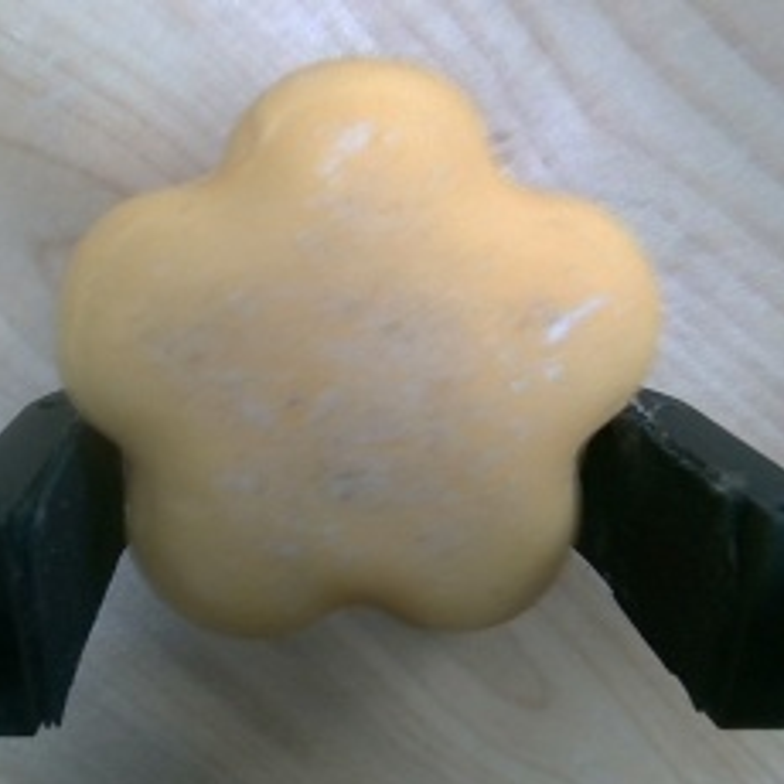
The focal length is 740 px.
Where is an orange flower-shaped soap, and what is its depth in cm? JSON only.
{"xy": [356, 318], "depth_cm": 7.0}
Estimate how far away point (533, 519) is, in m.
0.076
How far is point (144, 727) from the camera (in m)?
0.117
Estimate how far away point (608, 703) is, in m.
0.120
